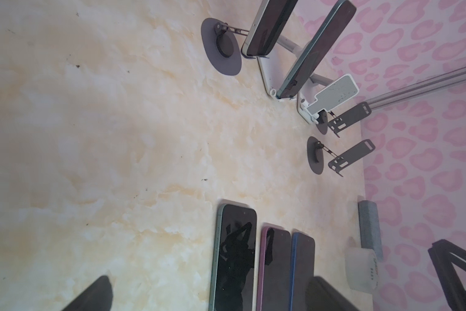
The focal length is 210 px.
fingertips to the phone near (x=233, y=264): 18.5 centimetres
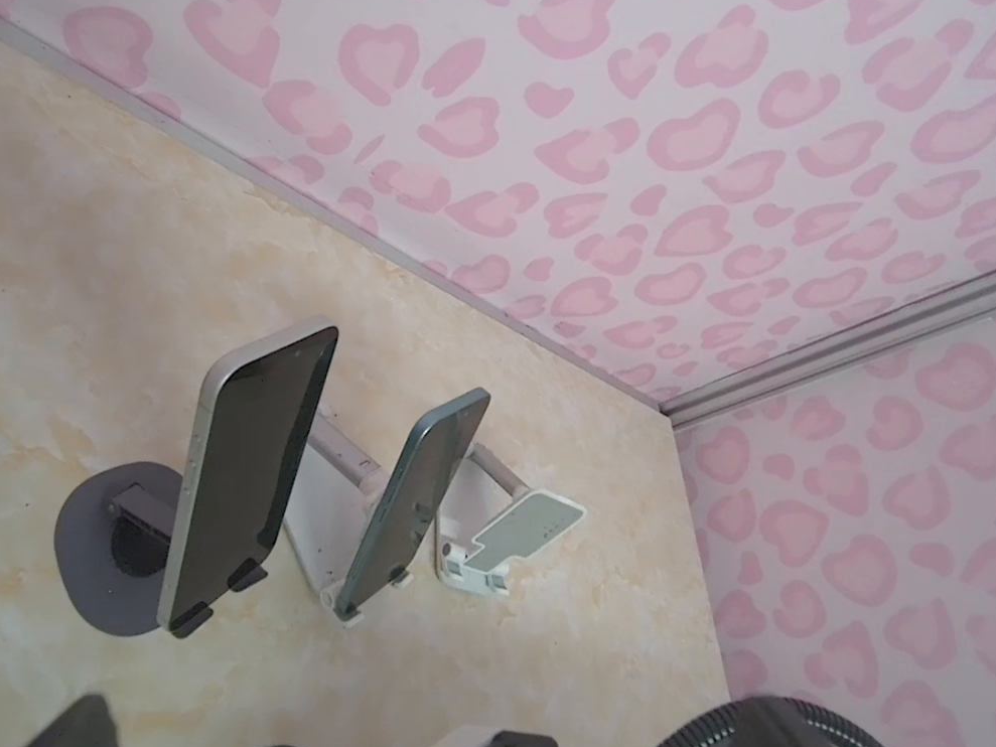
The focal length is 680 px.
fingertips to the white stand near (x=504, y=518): 39.4 centimetres
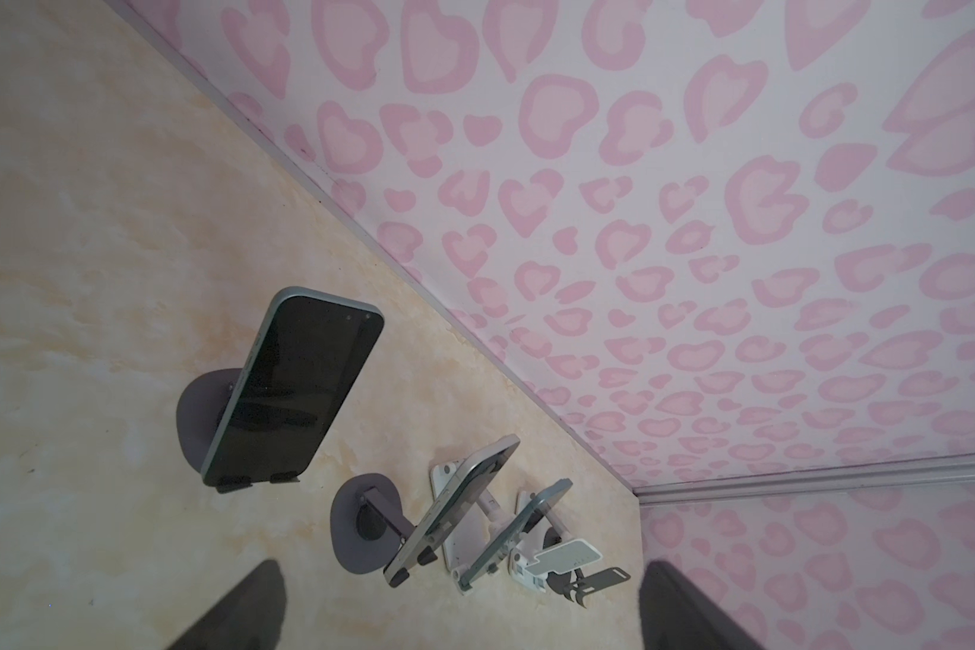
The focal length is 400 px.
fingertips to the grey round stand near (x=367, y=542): 31.9 centimetres
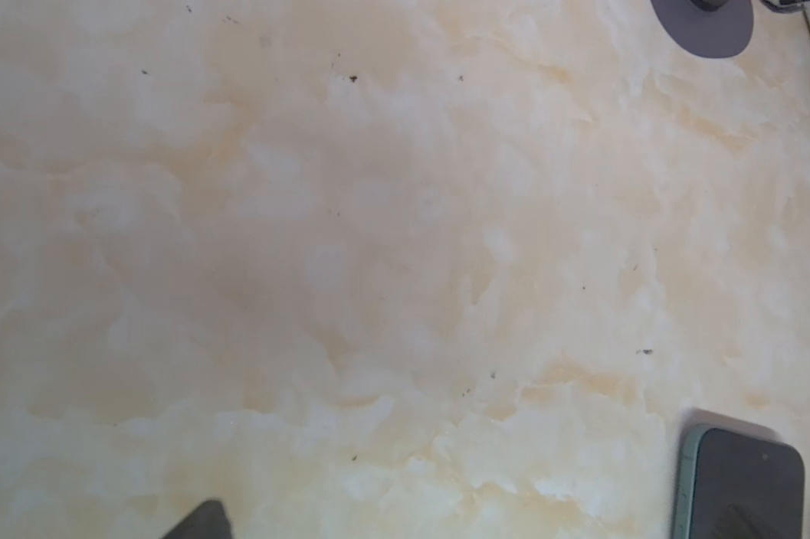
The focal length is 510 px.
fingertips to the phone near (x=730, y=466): 18.7 centimetres
